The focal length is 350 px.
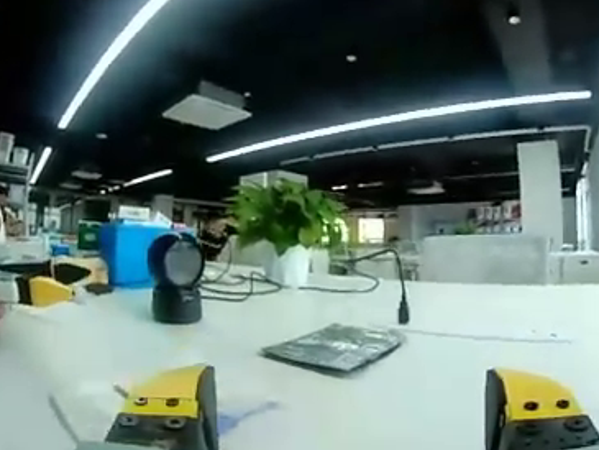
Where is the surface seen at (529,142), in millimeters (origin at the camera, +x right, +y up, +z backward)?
(3401, 1240, -4282)

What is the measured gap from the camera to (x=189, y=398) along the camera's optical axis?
8.6 cm

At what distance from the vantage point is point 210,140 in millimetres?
5239

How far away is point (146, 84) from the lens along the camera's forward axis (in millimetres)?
3708

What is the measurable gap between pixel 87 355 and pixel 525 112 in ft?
15.501

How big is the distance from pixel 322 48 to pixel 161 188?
398.4 cm

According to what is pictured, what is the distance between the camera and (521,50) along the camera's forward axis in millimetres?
2403

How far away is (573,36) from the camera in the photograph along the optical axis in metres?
1.988

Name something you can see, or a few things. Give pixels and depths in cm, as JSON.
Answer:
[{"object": "blue box", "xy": [132, 250], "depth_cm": 74.4}, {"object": "dark packet", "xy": [337, 347], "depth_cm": 39.7}, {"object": "potted plant", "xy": [284, 220], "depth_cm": 95.5}, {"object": "pale sheet", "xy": [230, 413], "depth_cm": 22.4}, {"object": "black round-headed scanner", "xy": [174, 278], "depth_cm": 48.8}]

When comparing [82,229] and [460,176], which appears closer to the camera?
[82,229]

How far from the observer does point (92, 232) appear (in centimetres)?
83.8

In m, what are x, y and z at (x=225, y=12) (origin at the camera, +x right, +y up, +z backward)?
(-0.705, 1.761, -2.510)

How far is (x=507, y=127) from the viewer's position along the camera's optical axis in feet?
13.073

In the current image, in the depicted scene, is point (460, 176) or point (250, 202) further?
point (460, 176)

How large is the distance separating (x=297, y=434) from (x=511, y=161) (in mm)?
5545

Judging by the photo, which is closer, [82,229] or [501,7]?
[82,229]

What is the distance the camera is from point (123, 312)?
1.689 ft

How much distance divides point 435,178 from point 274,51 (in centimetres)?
322.9
